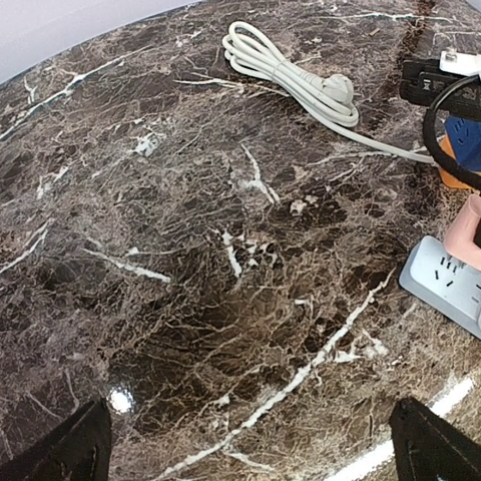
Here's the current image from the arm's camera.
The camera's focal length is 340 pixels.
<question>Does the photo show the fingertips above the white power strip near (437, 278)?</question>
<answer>no</answer>
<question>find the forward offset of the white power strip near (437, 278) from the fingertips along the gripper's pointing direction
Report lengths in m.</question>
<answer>about 0.147 metres</answer>
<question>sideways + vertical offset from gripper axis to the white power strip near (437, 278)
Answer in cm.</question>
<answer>14.6 centimetres to the right; 3.7 centimetres down</answer>
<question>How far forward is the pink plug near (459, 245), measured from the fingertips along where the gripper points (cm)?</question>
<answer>about 13.5 centimetres</answer>
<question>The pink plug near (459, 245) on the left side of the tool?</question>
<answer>no</answer>
